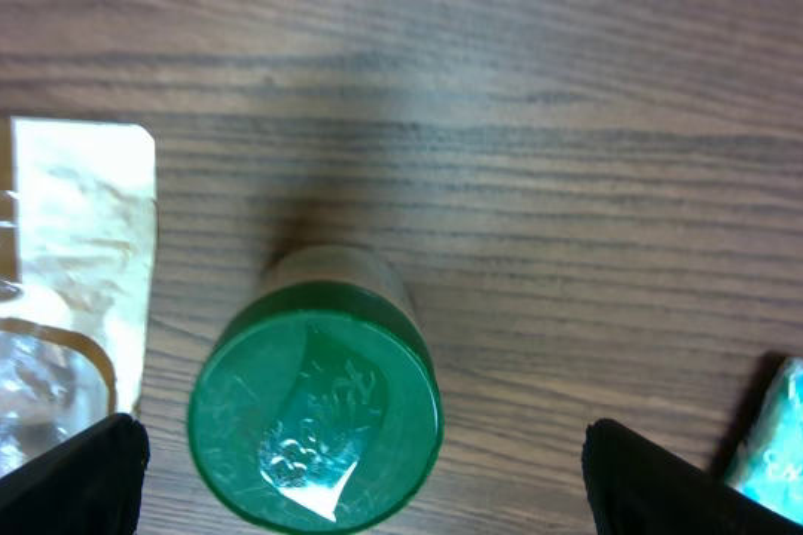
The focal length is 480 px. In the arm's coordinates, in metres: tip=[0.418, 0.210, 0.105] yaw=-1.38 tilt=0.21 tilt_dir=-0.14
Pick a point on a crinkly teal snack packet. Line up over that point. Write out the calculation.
Crinkly teal snack packet: at (790, 473)
Going straight down, the gripper lands at: (369, 395)
Error right in the image: about 0.176 m
Error up in the image: about -0.073 m
Image right, in the arm's axes = (cos(yaw), sin(yaw)) = (cos(-1.38), sin(-1.38)) = (0.190, -0.982)
Image up, in the arm's axes = (-sin(yaw), cos(yaw)) = (0.982, 0.190)
Move = error right * image right + error up * image up = 0.176 * (0.190, -0.982) + (-0.073) * (0.982, 0.190) = (-0.038, -0.187) m
New position = tip + move = (0.418, 0.210) + (-0.038, -0.187) = (0.380, 0.023) m
Distance to move = sqrt((-0.038)^2 + (-0.187)^2) = 0.191 m
Lined up before the move (within 0.02 m)? 0.191 >= 0.02, so no
